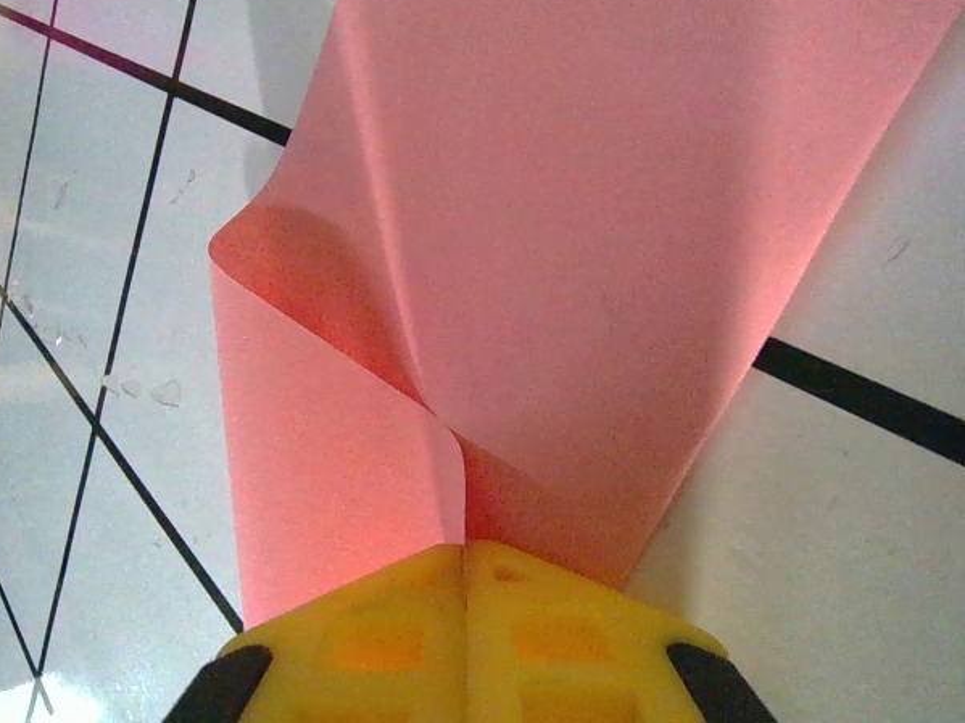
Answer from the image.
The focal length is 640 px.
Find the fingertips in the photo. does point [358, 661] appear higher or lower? lower
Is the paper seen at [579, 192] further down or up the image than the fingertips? up
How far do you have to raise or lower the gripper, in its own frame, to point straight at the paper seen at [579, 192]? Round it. up 5 centimetres
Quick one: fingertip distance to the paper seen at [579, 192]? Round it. 6 centimetres
